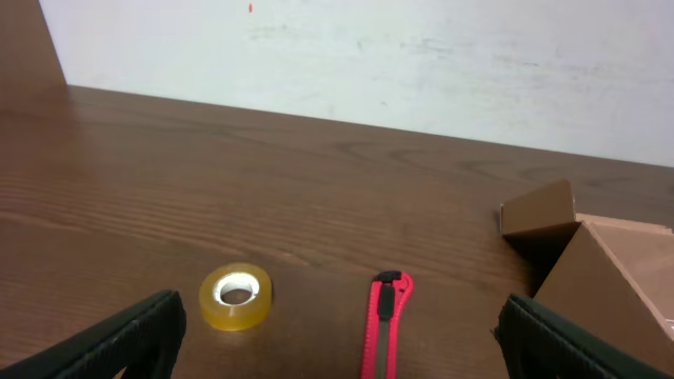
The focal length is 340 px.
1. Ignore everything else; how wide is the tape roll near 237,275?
5.6 centimetres.
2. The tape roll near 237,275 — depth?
28.8 centimetres.
